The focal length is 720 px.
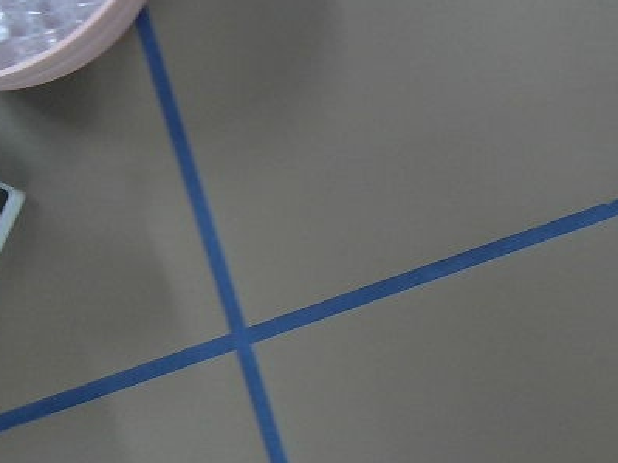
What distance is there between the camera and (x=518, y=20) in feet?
1.44

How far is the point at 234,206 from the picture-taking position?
44.6 centimetres

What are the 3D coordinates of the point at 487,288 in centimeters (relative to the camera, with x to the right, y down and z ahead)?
(10.7, 3.5, 42.8)

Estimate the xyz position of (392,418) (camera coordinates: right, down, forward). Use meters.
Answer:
(0.050, 0.111, 0.428)

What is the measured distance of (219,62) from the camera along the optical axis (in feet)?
1.49

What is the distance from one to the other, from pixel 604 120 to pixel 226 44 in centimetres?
23.9

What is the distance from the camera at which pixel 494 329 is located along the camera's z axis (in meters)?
0.43

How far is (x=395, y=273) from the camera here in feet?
1.42

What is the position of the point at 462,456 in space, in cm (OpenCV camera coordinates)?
(9.0, 13.3, 42.3)

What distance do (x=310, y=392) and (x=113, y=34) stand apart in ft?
0.76

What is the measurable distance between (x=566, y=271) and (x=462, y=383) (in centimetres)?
9.2

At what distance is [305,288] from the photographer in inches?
17.25

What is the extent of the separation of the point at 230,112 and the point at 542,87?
7.65 inches

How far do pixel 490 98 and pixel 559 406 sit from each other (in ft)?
0.63

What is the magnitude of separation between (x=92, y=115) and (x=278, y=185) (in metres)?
0.12

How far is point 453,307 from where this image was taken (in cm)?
42.9

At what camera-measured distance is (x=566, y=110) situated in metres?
0.43

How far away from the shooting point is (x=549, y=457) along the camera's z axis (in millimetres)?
418

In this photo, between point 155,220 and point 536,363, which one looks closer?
point 536,363

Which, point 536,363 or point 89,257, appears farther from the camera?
point 89,257
